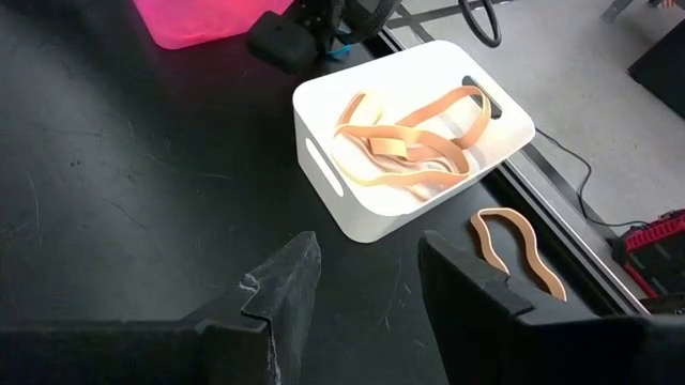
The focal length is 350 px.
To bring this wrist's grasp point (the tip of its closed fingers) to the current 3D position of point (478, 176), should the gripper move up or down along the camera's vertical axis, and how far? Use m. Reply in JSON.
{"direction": "up", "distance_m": 0.031}

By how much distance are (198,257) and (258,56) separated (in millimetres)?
200

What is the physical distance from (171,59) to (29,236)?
22.6cm

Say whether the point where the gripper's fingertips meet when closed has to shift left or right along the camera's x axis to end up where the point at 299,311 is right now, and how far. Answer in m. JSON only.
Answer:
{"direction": "left", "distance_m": 0.020}

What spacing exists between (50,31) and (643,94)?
2663mm

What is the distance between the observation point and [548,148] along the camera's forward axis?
64.87 inches

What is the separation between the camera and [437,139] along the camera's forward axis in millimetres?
366

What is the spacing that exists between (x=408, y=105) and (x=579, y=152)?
66.72 inches

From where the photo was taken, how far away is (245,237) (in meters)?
0.304

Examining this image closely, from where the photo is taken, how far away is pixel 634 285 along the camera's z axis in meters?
1.326

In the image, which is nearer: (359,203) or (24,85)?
(359,203)

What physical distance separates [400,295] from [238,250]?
14.6 centimetres

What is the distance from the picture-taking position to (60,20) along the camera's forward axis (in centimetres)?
39.0

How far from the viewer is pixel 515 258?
13.44 inches

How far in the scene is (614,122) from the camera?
183.0 centimetres

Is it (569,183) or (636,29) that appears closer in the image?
(569,183)

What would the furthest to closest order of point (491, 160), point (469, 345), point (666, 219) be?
1. point (666, 219)
2. point (491, 160)
3. point (469, 345)

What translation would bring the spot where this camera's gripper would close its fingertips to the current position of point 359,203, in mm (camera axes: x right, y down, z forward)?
(3, -9, 144)

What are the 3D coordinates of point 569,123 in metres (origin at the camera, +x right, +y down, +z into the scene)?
(1.174, -0.344, 1.763)

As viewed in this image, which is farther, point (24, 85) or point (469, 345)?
point (24, 85)

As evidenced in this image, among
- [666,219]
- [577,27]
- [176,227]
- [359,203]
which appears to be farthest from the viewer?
[577,27]

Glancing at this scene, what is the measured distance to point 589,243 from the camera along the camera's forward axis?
1410 millimetres

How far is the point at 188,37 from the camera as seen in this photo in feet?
1.295

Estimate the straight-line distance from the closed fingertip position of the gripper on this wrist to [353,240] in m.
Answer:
0.210

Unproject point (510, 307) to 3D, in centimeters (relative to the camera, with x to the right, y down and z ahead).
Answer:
(3.0, 2.1, 6.2)

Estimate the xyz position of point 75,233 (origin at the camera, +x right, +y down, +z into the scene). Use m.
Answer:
(-0.215, 0.035, 0.280)

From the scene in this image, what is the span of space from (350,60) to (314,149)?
20.2cm
